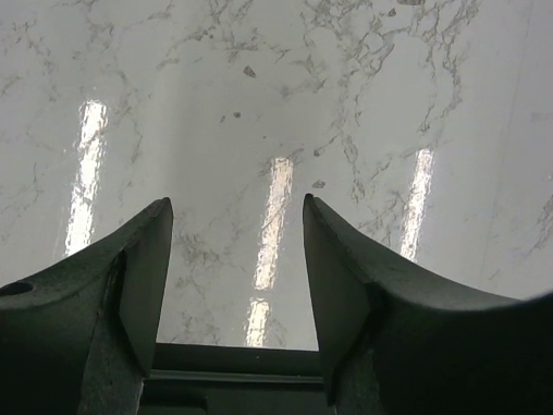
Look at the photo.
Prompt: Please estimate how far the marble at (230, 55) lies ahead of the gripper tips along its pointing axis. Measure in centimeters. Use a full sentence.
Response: Along where the gripper points, the separation between its tips and the marble at (230, 55) is 18.1 centimetres.

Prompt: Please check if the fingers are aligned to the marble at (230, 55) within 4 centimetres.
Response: no

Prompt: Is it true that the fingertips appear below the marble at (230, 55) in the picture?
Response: Yes.

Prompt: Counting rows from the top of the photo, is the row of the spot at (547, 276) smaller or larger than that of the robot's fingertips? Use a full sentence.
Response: The row number is larger for the spot at (547, 276).

